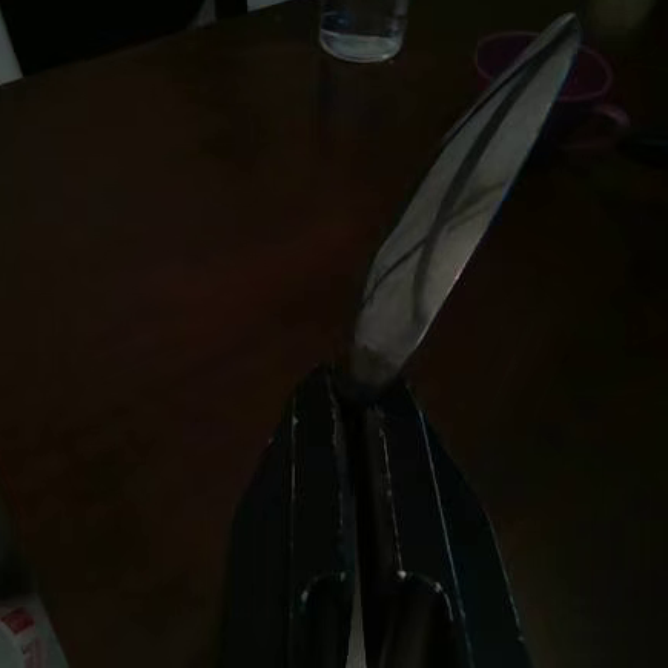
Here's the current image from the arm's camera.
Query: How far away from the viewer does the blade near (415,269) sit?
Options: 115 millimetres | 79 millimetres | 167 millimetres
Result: 79 millimetres
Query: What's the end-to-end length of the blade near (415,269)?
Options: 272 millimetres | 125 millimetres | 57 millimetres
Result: 57 millimetres
